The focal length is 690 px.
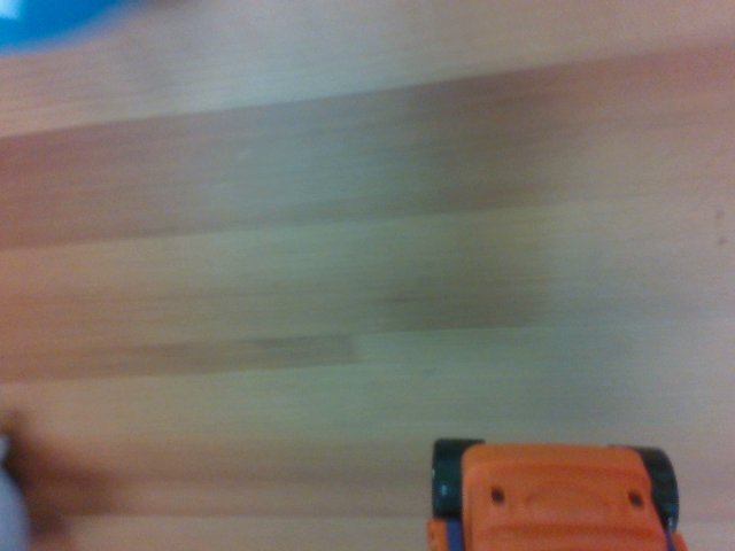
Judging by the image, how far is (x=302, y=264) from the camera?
0.241 metres

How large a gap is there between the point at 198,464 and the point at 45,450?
66 millimetres

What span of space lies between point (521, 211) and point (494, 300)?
0.110 ft

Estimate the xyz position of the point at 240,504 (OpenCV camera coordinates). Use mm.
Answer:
(-53, 98, 291)

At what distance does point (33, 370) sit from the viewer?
0.906ft

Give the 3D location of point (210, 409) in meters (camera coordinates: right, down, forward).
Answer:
(-0.062, 0.055, 0.273)

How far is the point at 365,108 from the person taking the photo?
8.23 inches

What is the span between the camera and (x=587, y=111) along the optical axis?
0.199 metres

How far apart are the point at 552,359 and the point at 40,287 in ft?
0.620

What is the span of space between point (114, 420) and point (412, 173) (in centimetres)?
16.0

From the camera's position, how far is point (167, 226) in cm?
24.4

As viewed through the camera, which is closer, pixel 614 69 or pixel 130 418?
pixel 614 69

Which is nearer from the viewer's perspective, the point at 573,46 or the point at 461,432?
the point at 573,46

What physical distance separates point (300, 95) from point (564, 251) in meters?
0.096

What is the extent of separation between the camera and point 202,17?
208 millimetres

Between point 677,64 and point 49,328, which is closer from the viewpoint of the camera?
point 677,64

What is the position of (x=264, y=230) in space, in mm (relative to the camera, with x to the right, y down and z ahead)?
(-36, -13, 238)

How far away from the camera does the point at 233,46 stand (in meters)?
0.212

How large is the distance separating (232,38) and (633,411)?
0.594 feet

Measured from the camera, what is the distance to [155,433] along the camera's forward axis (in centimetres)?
28.1

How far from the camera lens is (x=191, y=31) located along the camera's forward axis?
21.1 cm
